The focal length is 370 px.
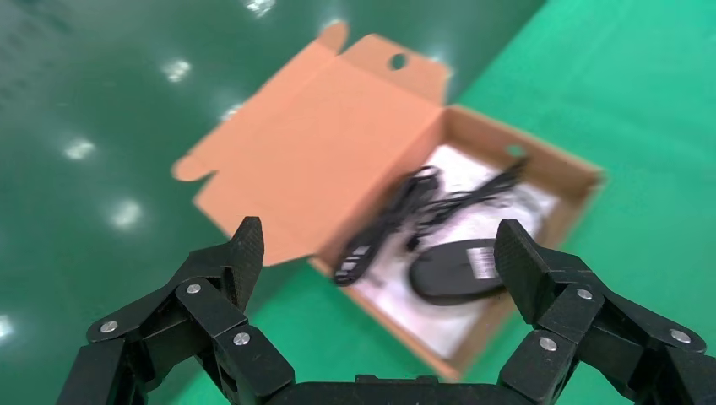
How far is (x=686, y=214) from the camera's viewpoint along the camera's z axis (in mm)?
330

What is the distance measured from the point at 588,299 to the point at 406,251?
11.64 inches

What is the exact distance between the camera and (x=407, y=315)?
1.201 ft

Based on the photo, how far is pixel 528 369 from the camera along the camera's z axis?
0.250 feet

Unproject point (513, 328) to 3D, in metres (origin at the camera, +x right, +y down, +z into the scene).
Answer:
(0.141, 0.111, 0.333)

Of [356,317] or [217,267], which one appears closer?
[217,267]

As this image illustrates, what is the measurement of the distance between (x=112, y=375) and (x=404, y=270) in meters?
0.33

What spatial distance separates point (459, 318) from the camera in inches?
13.83

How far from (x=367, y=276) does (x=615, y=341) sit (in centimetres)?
30.8

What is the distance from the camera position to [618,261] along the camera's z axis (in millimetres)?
332

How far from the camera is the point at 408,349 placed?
35.2cm

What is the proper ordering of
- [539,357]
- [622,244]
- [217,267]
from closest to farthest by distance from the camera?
[539,357] → [217,267] → [622,244]

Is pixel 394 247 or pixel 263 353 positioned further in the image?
pixel 394 247

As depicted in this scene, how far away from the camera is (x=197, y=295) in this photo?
102mm

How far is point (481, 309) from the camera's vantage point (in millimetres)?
349

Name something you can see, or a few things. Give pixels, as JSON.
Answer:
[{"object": "box", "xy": [583, 180]}]

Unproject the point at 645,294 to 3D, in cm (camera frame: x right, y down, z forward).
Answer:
(24.8, 7.6, 31.5)

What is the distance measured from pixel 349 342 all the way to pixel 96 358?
1.027 feet
